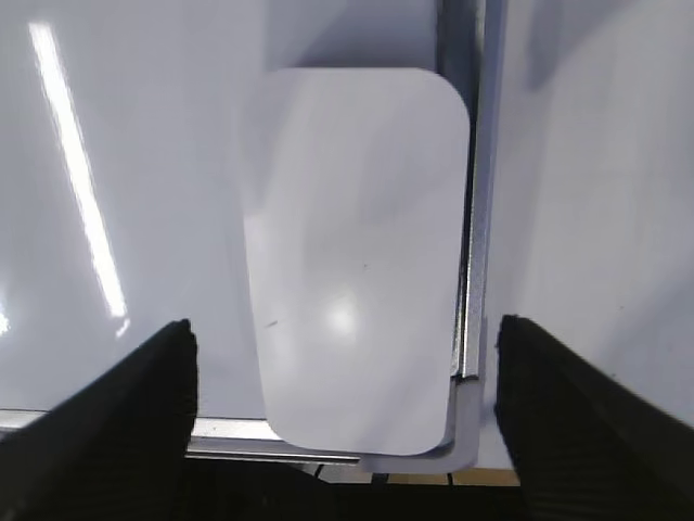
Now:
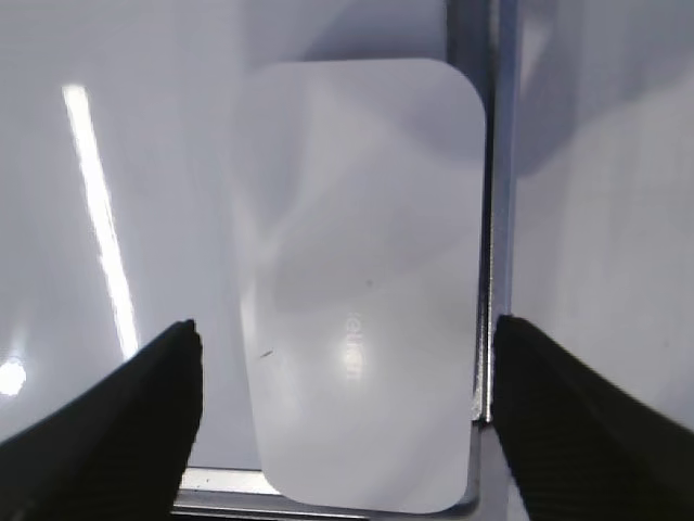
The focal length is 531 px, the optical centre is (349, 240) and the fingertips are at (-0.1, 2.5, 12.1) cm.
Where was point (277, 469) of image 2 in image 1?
[280, 420]
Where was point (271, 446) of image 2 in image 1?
[275, 400]
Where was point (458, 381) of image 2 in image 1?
[439, 344]
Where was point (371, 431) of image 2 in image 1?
[361, 387]
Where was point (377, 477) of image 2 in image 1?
[366, 424]
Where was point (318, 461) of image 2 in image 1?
[315, 413]
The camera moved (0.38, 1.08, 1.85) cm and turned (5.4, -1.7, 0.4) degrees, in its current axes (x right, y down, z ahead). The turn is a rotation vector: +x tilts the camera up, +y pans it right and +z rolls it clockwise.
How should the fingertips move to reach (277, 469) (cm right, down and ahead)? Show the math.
In image 1: (280, 420)
Lens distortion: small
Corrected for the turn = (280, 420) rotated by (-5.4, 1.7, -0.4) degrees = (295, 478)
Parallax in x = 295 - 277 = 18 px
Pixels from centre = 295 - 349 = -54 px
Depth = (focal length * move right - pixels from centre * move ahead) / parallax = (531 * 0.38 - (-54) * 1.85) / 18 = (201.78 - (-99.9)) / 18 = 301.68 / 18 = 16.8 cm
Right of the camera = (x - centre x) * depth / focal length = (277 - 349) * 16.8 / 531 = -2.3 cm
Down from the camera = (y - centre y) * depth / focal length = (469 - 240) * 16.8 / 531 = 7.2 cm
From the fingertips = (right, down, depth) - fingertips = (-2.3, 7.2, 16.8) - (-0.1, 2.5, 12.1) = (-2.2, 4.7, 4.7) cm
Is that point where the fingertips would close? no
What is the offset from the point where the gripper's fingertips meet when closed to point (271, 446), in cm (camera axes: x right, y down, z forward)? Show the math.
In image 1: (275, 400)
Lens distortion: small
Corrected for the turn = (275, 400) rotated by (-5.4, 1.7, -0.4) degrees = (290, 456)
Parallax in x = 290 - 271 = 19 px
Pixels from centre = 290 - 349 = -59 px
Depth = (focal length * move right - pixels from centre * move ahead) / parallax = (531 * 0.38 - (-59) * 1.85) / 19 = (201.78 - (-109.15)) / 19 = 310.93 / 19 = 16.4 cm
Right of the camera = (x - centre x) * depth / focal length = (271 - 349) * 16.4 / 531 = -2.4 cm
Down from the camera = (y - centre y) * depth / focal length = (446 - 240) * 16.4 / 531 = 6.4 cm
From the fingertips = (right, down, depth) - fingertips = (-2.4, 6.4, 16.4) - (-0.1, 2.5, 12.1) = (-2.3, 3.9, 4.3) cm
Is that point where the fingertips would close? no
